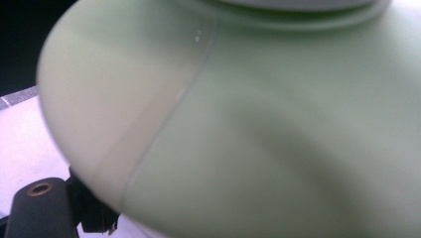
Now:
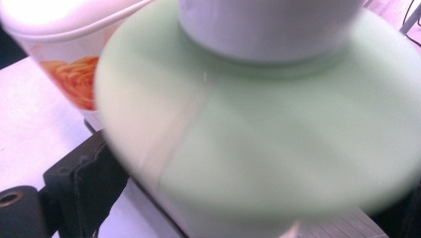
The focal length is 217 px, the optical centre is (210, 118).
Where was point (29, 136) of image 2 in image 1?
[44, 168]
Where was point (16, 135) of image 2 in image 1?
[32, 167]
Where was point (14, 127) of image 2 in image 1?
[30, 160]
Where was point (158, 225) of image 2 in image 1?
out of view
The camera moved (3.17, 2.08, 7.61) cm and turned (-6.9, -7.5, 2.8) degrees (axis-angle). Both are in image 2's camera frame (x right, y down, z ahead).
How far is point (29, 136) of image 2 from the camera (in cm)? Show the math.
Match in image 1: (44, 168)
Lens distortion: small
With the camera's turn undone = (44, 168) rotated by (6.9, 7.5, -2.8) degrees = (90, 145)
Parallax in x = 90 − 29 = 61 px
Pixels from centre = 90 − 210 = -120 px
Depth = (focal length × move right − pixels from centre × move ahead) / parallax = (217 × 3.17 − (-120) × 7.61) / 61 = (687.89 − (-913.2)) / 61 = 1601.09 / 61 = 26.2 cm
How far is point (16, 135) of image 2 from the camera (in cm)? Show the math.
Match in image 1: (32, 167)
Lens distortion: small
With the camera's turn undone = (32, 167) rotated by (6.9, 7.5, -2.8) degrees = (80, 144)
Parallax in x = 80 − 16 = 64 px
Pixels from centre = 80 − 210 = -130 px
Depth = (focal length × move right − pixels from centre × move ahead) / parallax = (217 × 3.17 − (-130) × 7.61) / 64 = (687.89 − (-989.3)) / 64 = 1677.19 / 64 = 26.2 cm
